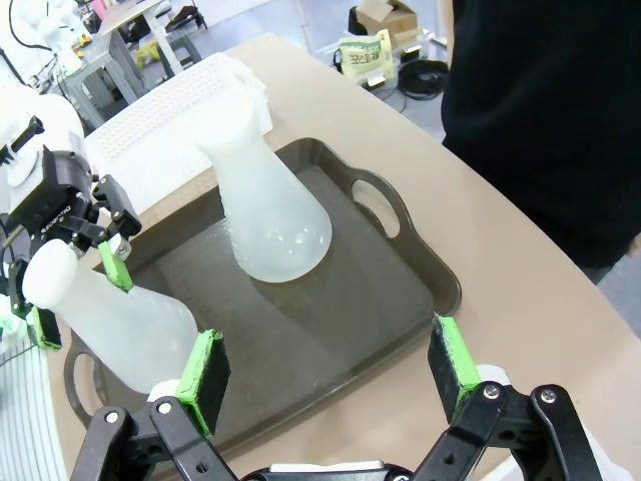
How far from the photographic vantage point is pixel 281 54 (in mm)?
668

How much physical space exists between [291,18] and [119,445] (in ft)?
12.19

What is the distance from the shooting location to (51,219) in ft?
0.86

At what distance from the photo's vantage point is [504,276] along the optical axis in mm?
324

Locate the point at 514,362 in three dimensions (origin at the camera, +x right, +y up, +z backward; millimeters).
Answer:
(170, -99, -278)

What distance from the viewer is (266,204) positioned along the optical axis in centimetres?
29.0

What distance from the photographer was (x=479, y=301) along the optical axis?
12.50 inches

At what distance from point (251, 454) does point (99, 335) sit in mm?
165

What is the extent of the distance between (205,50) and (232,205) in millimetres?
3476

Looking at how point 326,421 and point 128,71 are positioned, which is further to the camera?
point 128,71

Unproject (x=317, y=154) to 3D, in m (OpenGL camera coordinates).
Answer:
(-0.004, 0.117, -0.439)

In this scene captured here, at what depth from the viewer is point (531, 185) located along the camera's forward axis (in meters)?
0.37

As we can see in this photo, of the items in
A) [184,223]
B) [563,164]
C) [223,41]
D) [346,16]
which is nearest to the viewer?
[563,164]

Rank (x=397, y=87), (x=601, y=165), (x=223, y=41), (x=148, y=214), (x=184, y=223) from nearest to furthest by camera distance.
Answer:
(x=601, y=165) → (x=184, y=223) → (x=148, y=214) → (x=397, y=87) → (x=223, y=41)

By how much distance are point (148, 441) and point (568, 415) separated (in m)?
0.11

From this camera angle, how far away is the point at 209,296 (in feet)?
1.24

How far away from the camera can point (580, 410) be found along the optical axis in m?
0.24

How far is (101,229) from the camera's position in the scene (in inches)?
9.96

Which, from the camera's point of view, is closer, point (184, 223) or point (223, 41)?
point (184, 223)

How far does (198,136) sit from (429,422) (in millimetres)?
286

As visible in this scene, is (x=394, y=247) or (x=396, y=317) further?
(x=394, y=247)

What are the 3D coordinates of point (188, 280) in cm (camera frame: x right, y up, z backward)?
(-15.1, -3.5, -39.6)

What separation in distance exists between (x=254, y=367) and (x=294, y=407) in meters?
0.06
